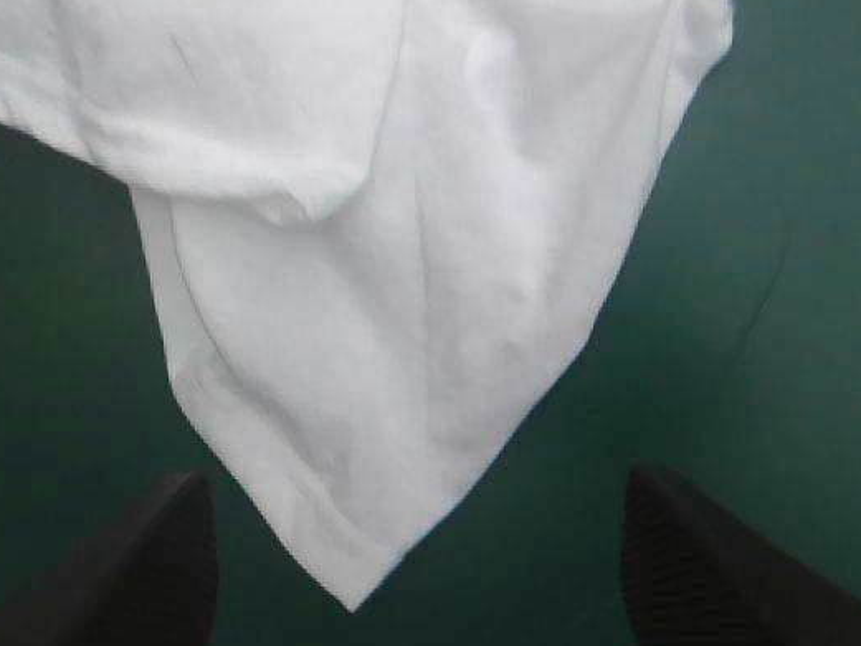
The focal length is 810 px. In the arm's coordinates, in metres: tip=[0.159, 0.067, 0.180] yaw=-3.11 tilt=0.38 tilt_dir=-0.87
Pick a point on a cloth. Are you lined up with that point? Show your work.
Cloth: pixel (389, 161)
Going straight down, the gripper lands at: (493, 407)
Offset right in the image ≈ -0.031 m
Offset up in the image ≈ 0.067 m
Image right, in the arm's axes = (cos(yaw), sin(yaw)) = (cos(-3.11), sin(-3.11)) = (-1.000, -0.032)
Image up, in the arm's axes = (-sin(yaw), cos(yaw)) = (0.032, -1.000)
Move = offset right × image right + offset up × image up = -0.031 × (-1.000, -0.032) + 0.067 × (0.032, -1.000) = (0.033, -0.066) m
Target = tip + move = (0.159, 0.067) + (0.033, -0.066) = (0.192, 0.001) m
Length of the move = √(0.033² + (-0.066)²) = 0.074 m
Lined up (within 0.02 m)? 0.074 ≥ 0.02, so no
